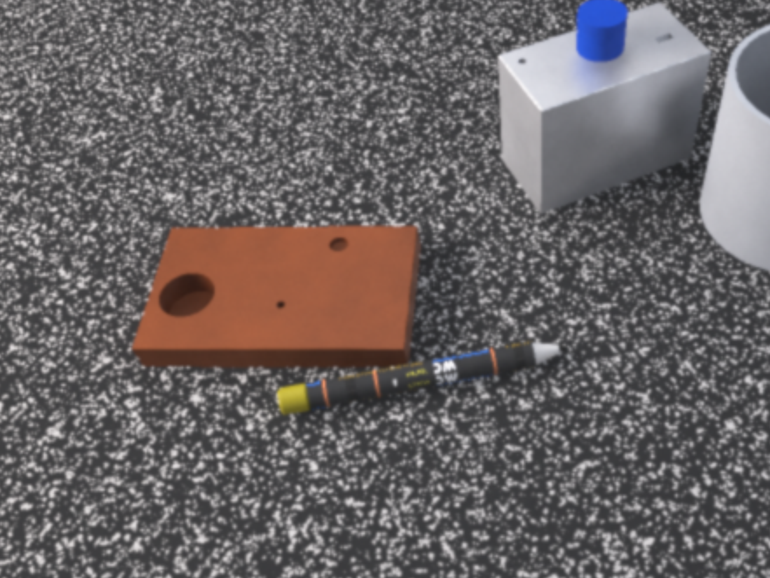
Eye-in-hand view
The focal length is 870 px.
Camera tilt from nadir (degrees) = 40
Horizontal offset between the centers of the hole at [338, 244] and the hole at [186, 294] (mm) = 77
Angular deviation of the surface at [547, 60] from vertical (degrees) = 90
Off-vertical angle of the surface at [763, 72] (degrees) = 0
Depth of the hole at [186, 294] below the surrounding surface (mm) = 14
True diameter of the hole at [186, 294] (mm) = 27
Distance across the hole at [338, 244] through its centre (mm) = 10
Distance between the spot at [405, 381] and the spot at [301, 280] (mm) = 78
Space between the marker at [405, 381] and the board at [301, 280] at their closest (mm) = 3
